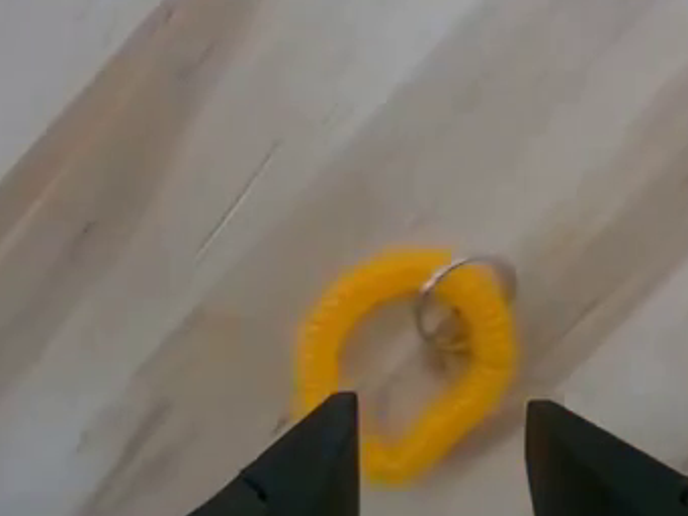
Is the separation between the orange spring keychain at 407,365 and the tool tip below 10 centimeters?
Yes
